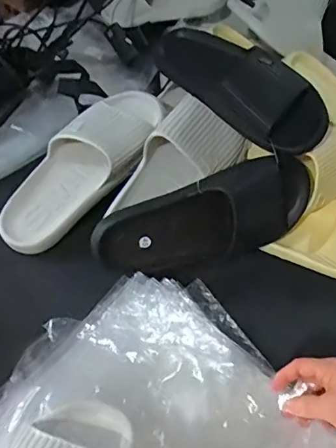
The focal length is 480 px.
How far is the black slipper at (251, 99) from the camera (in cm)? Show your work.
Edge pixels: (171, 30), (318, 143)
Actual size across the view ≈ 25.2 cm
Size in the image = √((318 − 171)² + (143 − 30)²) = 185 px
Distance from the camera = focal length × actual size / size in the image = 480 × 25.2 / 185 = 65.4 cm
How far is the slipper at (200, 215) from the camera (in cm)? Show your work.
Edge pixels: (99, 259), (309, 177)
Actual size across the view ≈ 28.5 cm
Size in the image = √((309 − 99)² + (259 − 177)²) = 225 px
Distance from the camera = focal length × actual size / size in the image = 480 × 28.5 / 225 = 60.8 cm
